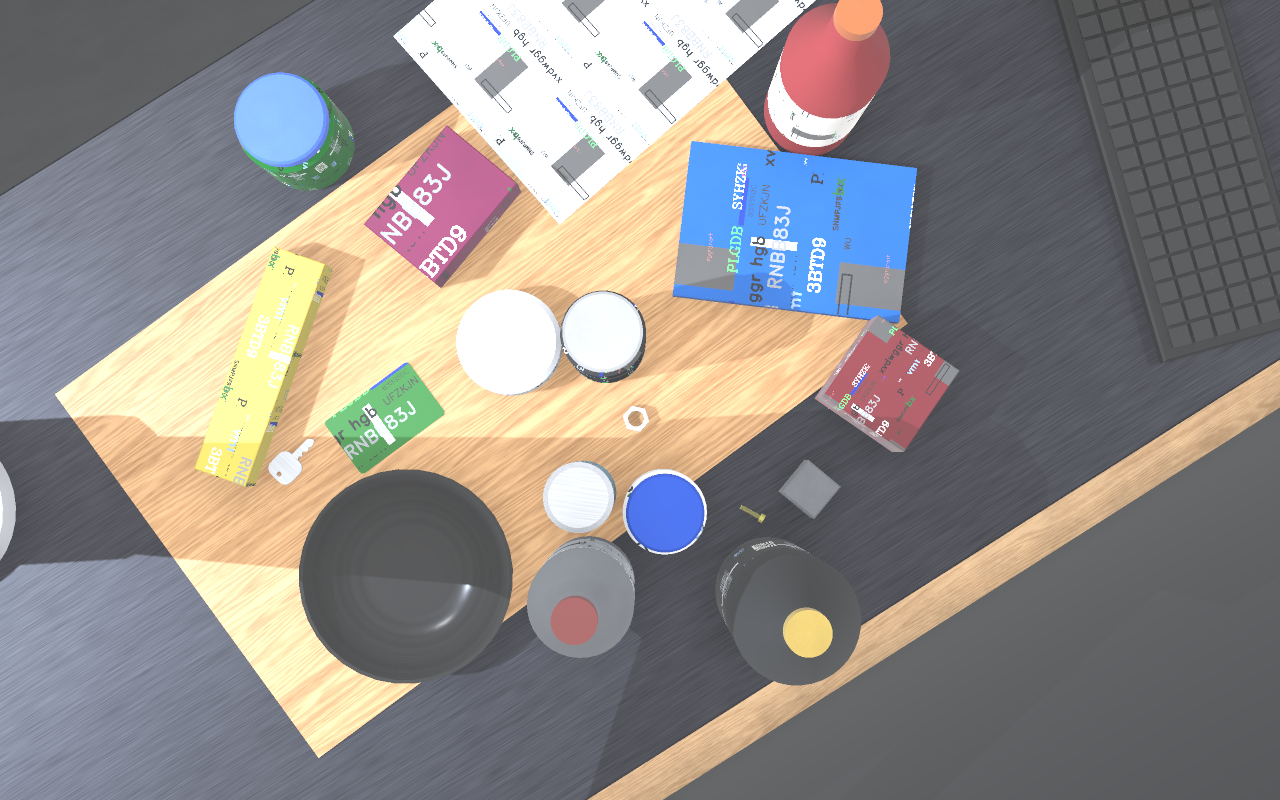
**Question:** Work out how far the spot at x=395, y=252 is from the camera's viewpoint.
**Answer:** approximately 1.32 m

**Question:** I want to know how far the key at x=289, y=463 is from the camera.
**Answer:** approximately 1.31 m

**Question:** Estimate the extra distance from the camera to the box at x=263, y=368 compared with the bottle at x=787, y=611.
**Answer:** approximately 0.25 m

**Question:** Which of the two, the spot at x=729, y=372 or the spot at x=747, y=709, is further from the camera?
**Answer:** the spot at x=747, y=709

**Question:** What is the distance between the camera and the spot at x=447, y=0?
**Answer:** approximately 1.33 m

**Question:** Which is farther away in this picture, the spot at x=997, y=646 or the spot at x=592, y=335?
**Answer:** the spot at x=997, y=646

